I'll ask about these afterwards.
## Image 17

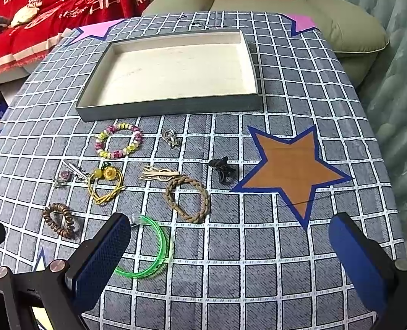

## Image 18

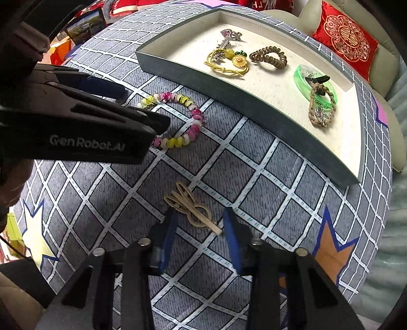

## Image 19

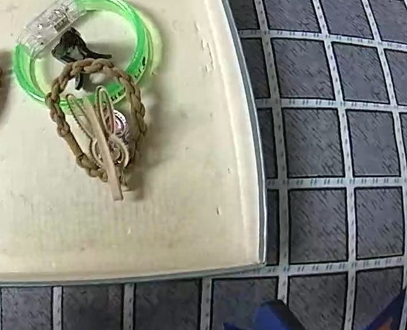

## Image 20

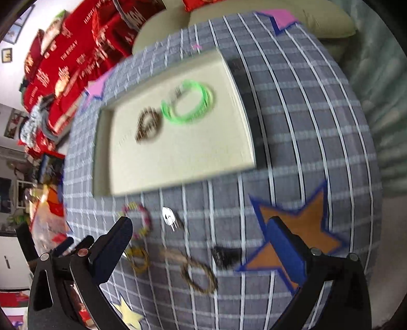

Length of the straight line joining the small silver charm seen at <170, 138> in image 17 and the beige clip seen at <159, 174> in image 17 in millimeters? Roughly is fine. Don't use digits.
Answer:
fifty-nine millimetres
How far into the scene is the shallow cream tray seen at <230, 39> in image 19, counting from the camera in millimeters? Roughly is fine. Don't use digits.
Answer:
one hundred seventy-three millimetres
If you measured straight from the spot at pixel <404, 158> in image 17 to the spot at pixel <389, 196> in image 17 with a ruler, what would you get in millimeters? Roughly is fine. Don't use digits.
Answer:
six hundred eleven millimetres
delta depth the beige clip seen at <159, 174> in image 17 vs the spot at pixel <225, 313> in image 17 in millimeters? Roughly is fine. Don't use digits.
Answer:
eighty-nine millimetres
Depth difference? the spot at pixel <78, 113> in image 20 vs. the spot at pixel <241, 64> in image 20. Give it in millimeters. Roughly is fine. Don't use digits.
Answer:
two hundred three millimetres
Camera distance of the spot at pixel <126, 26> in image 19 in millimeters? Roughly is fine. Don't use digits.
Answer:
one hundred ninety-nine millimetres
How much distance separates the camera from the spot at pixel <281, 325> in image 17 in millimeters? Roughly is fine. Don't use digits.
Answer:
one hundred ninety-eight millimetres
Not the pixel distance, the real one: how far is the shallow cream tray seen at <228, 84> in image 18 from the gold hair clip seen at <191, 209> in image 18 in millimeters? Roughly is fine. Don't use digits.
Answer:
one hundred eleven millimetres
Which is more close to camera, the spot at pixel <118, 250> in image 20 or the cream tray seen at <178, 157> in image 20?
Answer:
the spot at pixel <118, 250> in image 20
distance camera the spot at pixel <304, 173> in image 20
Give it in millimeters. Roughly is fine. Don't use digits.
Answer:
one hundred seventy-three millimetres
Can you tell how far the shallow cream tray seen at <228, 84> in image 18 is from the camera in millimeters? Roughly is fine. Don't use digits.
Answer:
one hundred seventeen millimetres
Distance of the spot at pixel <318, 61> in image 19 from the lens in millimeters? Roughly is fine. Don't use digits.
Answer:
one hundred ninety-nine millimetres
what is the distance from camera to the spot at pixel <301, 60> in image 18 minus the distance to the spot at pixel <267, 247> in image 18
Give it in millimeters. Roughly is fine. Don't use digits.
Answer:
one hundred two millimetres
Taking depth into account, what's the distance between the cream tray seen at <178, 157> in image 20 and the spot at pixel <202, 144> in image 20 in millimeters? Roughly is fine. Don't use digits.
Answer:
forty-one millimetres
